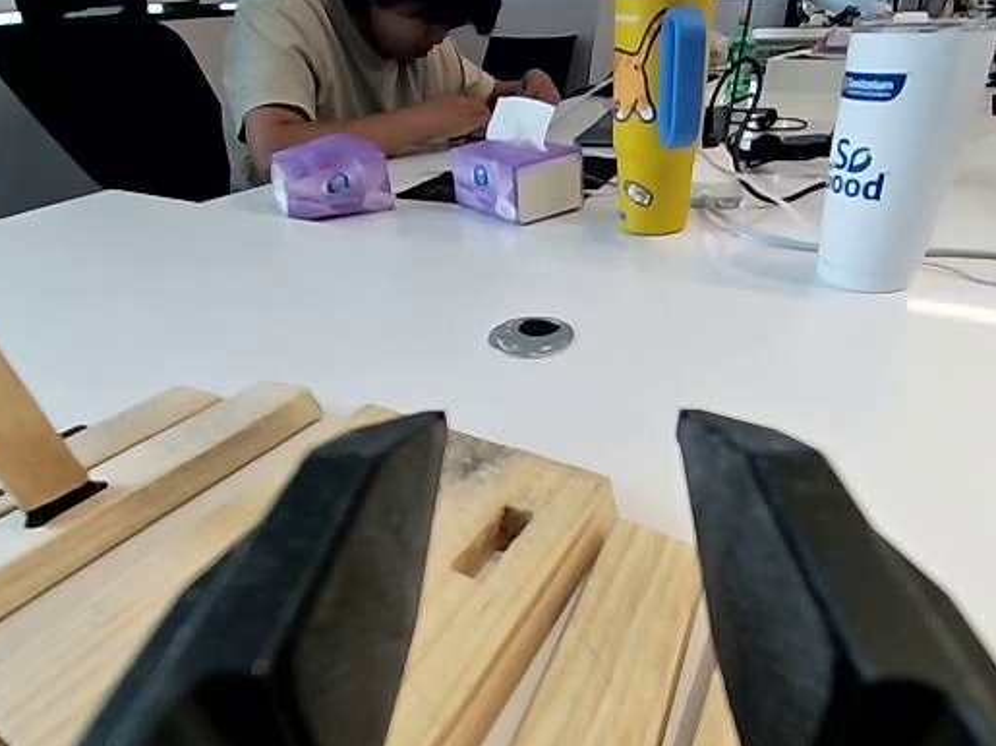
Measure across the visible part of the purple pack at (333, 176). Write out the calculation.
Physical size: about 12.5 cm
Opposite edges: (273, 186), (388, 168)
Size in pixels = sqrt((388 - 273)^2 + (186 - 168)^2) = 116 px
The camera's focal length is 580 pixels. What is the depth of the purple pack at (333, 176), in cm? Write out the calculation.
Distance from the camera = focal length * physical size / size in pixels = 580 * 12.5 / 116 = 62.5 cm
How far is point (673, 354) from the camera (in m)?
0.37
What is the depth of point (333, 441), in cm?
7.9
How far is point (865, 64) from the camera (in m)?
0.37
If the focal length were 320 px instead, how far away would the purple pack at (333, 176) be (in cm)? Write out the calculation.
Distance from the camera = focal length * physical size / size in pixels = 320 * 12.5 / 116 = 34.5 cm
